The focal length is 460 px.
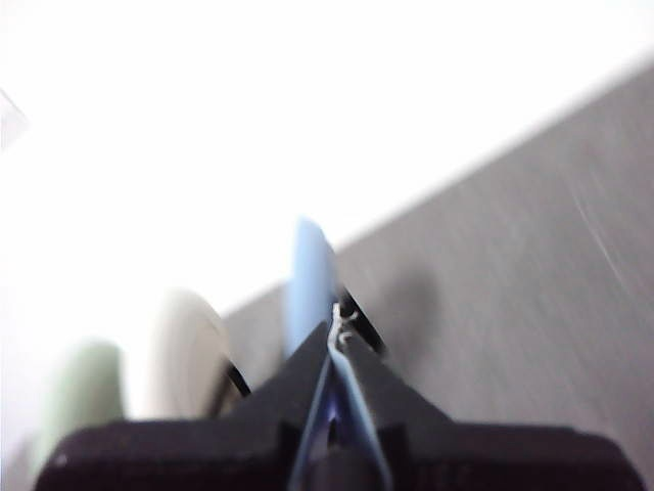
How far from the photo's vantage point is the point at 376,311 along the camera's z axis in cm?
57.0

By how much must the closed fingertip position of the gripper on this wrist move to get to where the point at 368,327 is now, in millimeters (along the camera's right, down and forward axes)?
(37, 66, 372)

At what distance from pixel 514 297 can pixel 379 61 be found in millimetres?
407

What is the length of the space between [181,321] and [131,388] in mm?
81

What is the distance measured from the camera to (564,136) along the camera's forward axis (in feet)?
2.186

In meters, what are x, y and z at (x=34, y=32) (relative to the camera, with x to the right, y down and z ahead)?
(-0.416, -0.293, 0.636)

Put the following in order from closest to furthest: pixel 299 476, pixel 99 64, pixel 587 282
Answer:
pixel 299 476 → pixel 587 282 → pixel 99 64

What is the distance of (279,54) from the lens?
0.663m

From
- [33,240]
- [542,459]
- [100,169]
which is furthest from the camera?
[33,240]

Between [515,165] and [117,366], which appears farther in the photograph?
[515,165]

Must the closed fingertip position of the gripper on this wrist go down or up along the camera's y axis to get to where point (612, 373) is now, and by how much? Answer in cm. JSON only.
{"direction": "down", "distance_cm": 6.5}

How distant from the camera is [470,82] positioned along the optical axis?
0.701m

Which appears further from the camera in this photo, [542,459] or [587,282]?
[587,282]

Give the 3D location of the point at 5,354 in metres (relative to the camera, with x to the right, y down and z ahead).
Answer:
(-0.623, 0.209, 0.871)

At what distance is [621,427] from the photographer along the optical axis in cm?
29.1

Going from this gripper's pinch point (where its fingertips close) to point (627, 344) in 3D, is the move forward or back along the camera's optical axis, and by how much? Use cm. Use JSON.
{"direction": "forward", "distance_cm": 20.1}

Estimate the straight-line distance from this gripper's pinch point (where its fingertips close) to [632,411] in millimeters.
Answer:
261

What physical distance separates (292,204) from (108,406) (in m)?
0.404

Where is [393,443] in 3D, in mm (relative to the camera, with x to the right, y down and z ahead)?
(8, 28, 65)

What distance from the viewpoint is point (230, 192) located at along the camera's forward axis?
0.757 meters

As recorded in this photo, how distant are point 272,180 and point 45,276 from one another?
0.439m

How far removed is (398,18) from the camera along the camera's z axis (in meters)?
0.650

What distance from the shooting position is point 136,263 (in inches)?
31.83

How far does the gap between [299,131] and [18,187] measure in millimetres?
458

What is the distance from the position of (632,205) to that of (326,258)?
0.311 m

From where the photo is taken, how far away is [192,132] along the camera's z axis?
27.91 inches

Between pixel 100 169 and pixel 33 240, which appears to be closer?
pixel 100 169
